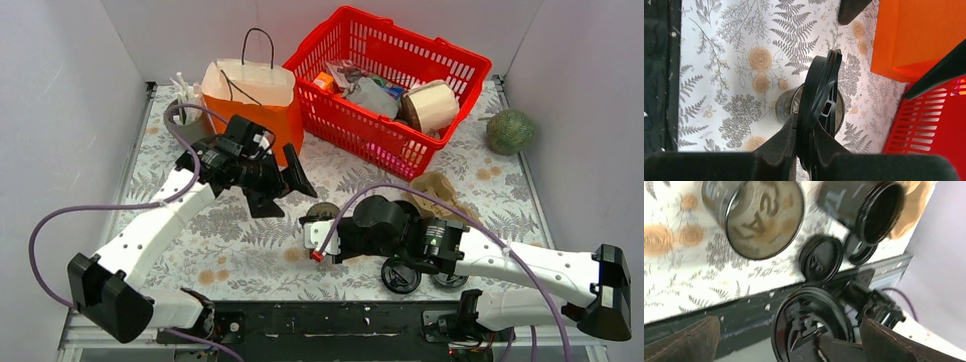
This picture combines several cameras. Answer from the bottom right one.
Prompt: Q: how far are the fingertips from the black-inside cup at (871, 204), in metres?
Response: Approximately 0.217 metres.

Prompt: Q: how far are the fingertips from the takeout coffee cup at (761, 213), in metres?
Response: Approximately 0.180 metres.

